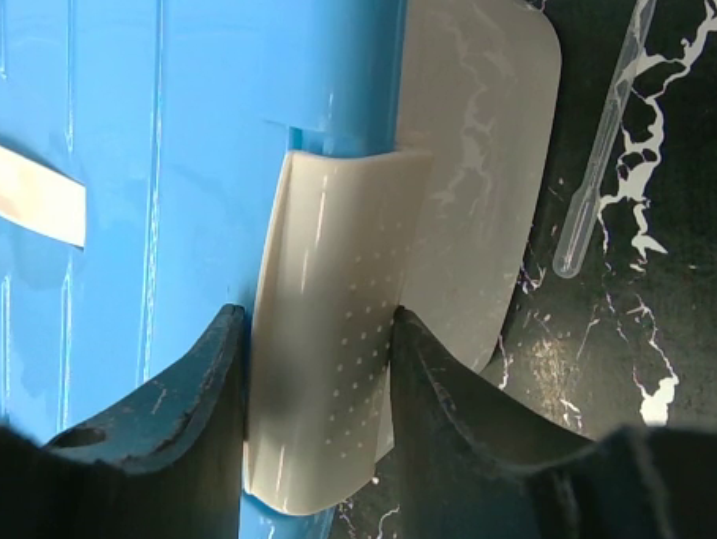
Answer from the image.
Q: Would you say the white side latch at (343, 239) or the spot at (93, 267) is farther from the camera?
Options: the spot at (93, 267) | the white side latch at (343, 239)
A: the spot at (93, 267)
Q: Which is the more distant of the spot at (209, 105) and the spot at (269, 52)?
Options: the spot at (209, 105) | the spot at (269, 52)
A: the spot at (209, 105)
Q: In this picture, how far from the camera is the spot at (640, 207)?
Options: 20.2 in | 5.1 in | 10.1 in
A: 10.1 in
